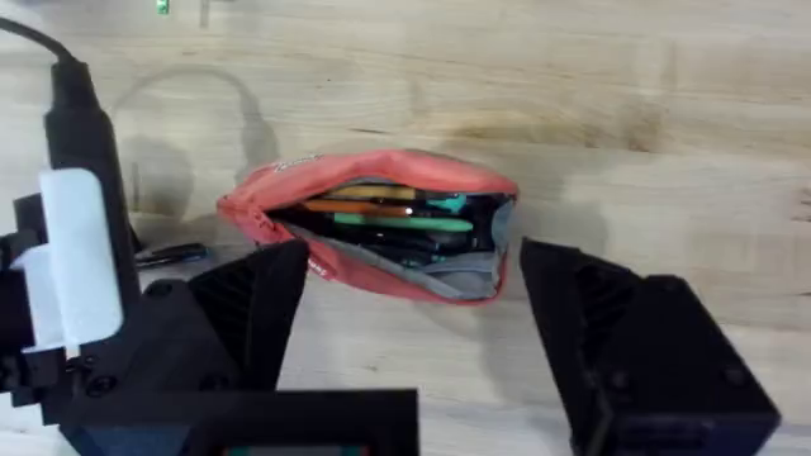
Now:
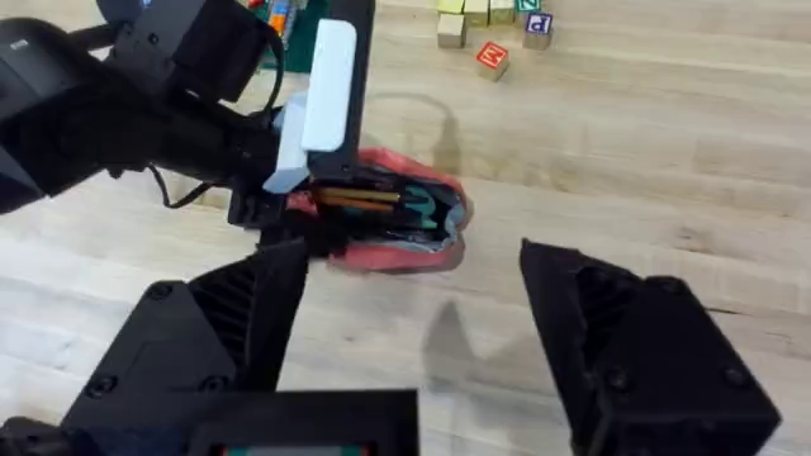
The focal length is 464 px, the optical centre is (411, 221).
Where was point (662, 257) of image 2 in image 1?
[770, 234]
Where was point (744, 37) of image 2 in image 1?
out of view
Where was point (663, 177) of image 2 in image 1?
[780, 119]
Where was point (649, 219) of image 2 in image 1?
[757, 182]
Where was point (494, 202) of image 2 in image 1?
[544, 174]
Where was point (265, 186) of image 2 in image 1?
hidden
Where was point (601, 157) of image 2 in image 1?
[693, 95]
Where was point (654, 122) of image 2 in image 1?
[773, 32]
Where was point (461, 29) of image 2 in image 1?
out of view
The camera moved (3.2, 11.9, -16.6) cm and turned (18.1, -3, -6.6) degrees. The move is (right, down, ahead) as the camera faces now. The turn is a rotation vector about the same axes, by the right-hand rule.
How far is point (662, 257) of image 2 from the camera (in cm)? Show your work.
In image 1: (770, 234)
Lens distortion: small
Corrected for the turn = (770, 234) rotated by (-18.1, 3, 6.6) degrees = (828, 441)
Parallax in y = 441 - 257 = 184 px
Pixels from centre = 441 - 221 = 220 px
Depth = (focal length · move down - pixels from centre · move ahead) / parallax = (464 · 11.9 - 220 · (-16.6)) / 184 = (5521.6 - (-3652)) / 184 = 9173.6 / 184 = 49.9 cm
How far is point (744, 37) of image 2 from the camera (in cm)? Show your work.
In image 1: out of view, so can't triangulate
Estimated depth ≈ 55.4 cm
